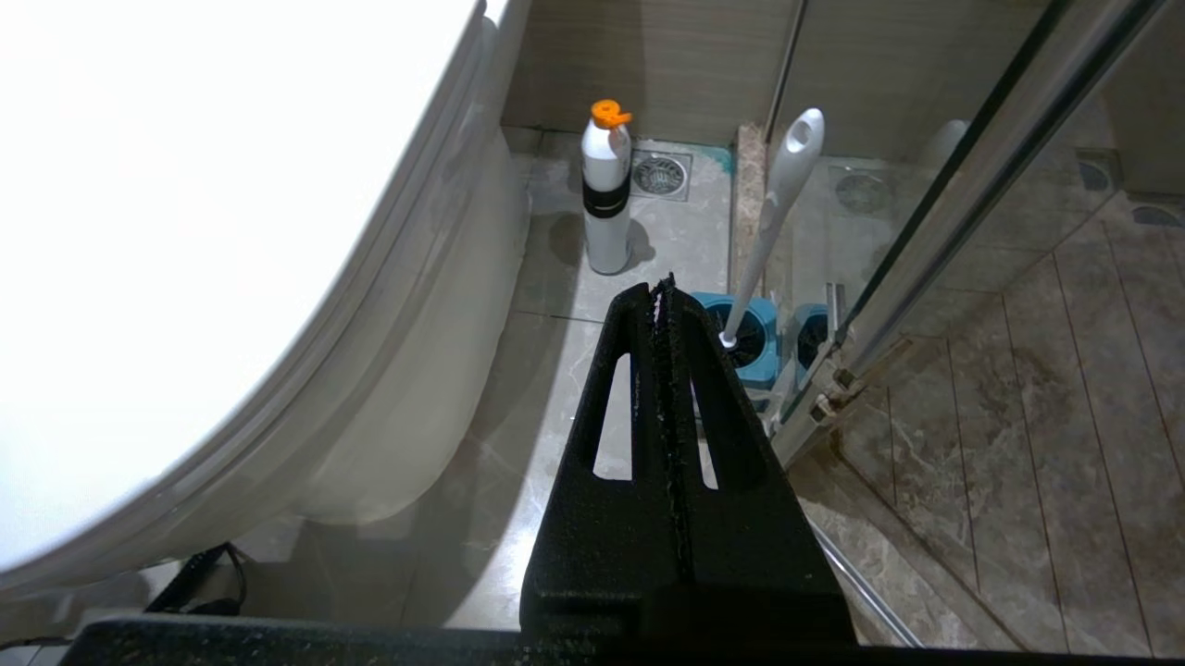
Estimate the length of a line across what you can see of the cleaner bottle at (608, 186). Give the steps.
Physical size ≈ 5.6 cm
Edge pixels: (583, 186), (630, 187)
Size in the image = √((630 − 583)² + (187 − 186)²) = 47 px
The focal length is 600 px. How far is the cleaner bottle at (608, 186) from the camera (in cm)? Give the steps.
Depth = focal length × physical size ÷ size in the image = 600 × 5.6 ÷ 47 = 71.5 cm
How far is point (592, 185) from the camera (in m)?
0.692
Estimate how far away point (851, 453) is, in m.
0.690
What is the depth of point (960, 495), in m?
0.659
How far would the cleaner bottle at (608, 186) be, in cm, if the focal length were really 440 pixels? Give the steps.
Depth = focal length × physical size ÷ size in the image = 440 × 5.6 ÷ 47 = 52.4 cm
